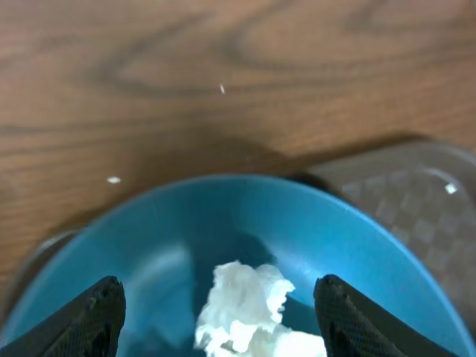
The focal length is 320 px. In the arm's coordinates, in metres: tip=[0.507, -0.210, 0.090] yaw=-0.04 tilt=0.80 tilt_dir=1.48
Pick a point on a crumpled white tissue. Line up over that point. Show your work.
Crumpled white tissue: at (245, 309)
Spot straight below the gripper: (206, 292)
Offset right in the picture ≈ 0.017 m
Offset up in the picture ≈ -0.007 m
Picture right, in the arm's axes = (cos(yaw), sin(yaw)) = (cos(-0.04), sin(-0.04)) = (0.999, -0.040)
Picture up, in the arm's axes = (-sin(yaw), cos(yaw)) = (0.040, 0.999)
Move = offset right * picture right + offset up * picture up = 0.017 * (0.999, -0.040) + (-0.007) * (0.040, 0.999) = (0.017, -0.008) m
Goal = tip + move = (0.507, -0.210) + (0.017, -0.008) = (0.524, -0.218) m
Distance to move = sqrt(0.017^2 + (-0.008)^2) = 0.019 m
Lined up to begin with (within 0.02 m)? 0.019 < 0.02, so yes
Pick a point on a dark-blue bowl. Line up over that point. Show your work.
Dark-blue bowl: at (157, 233)
Spot straight below the gripper: (206, 292)
Offset right in the picture ≈ -0.027 m
Offset up in the picture ≈ 0.029 m
Picture right, in the arm's axes = (cos(yaw), sin(yaw)) = (cos(-0.04), sin(-0.04)) = (0.999, -0.040)
Picture up, in the arm's axes = (-sin(yaw), cos(yaw)) = (0.040, 0.999)
Move = offset right * picture right + offset up * picture up = -0.027 * (0.999, -0.040) + 0.029 * (0.040, 0.999) = (-0.026, 0.030) m
Goal = tip + move = (0.507, -0.210) + (-0.026, 0.030) = (0.481, -0.180) m
Distance to move = sqrt((-0.026)^2 + 0.030^2) = 0.040 m
Lined up to begin with (within 0.02 m)? 0.040 >= 0.02, so no
